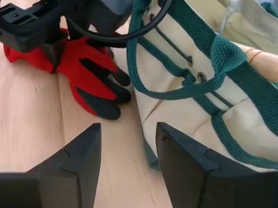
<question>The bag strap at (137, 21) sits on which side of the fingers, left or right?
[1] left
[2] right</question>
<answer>[2]</answer>
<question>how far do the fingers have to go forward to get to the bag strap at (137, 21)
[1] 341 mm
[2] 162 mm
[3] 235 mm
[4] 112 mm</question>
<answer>[4]</answer>
